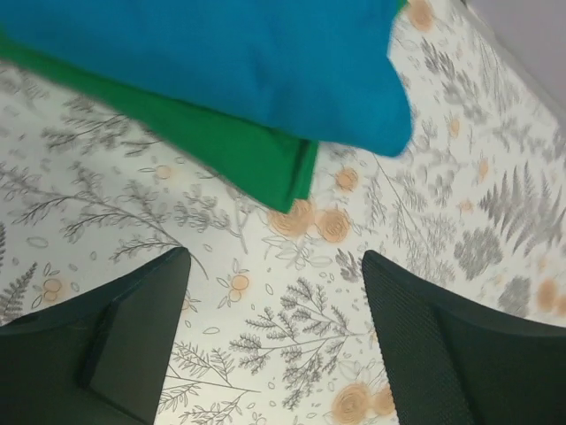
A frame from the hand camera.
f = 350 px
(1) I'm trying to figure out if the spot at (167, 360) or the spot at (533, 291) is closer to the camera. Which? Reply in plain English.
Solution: The spot at (167, 360) sits closer.
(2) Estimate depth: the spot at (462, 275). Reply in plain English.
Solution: About 347 millimetres from the camera.
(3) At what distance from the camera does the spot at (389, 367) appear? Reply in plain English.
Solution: Approximately 111 millimetres.
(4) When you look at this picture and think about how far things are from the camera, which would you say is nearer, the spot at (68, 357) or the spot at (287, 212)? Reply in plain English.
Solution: The spot at (68, 357), it seems.
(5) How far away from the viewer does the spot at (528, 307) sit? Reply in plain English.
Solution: Somewhere near 397 millimetres.
